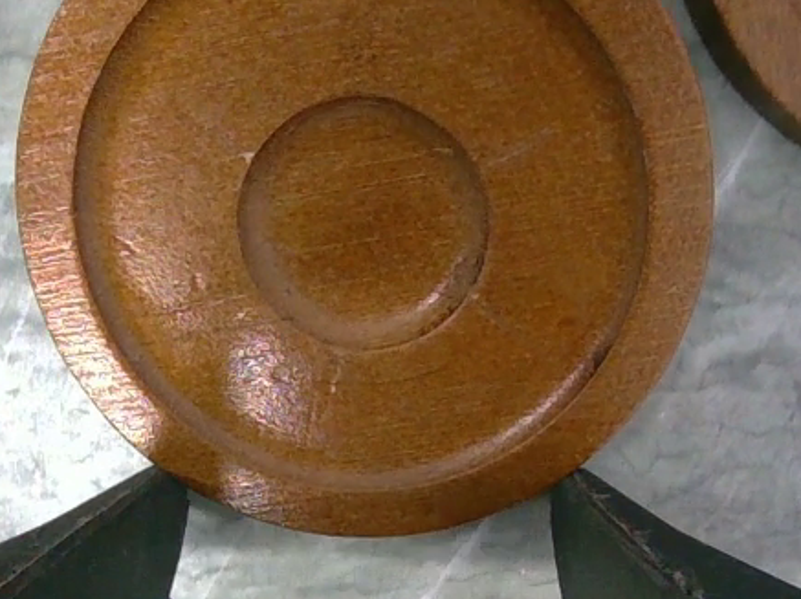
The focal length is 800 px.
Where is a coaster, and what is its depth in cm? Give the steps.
Pixel: (363, 154)
Opposite edges: (24, 241), (708, 241)
Span in pixels = 708 - 24 = 684 px
True span ≈ 10.8 cm
Depth = focal length * true span / span in pixels = 800 * 10.8 / 684 = 12.6 cm
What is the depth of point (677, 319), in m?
0.128
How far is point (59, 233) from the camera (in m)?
0.125
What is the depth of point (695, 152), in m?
0.120
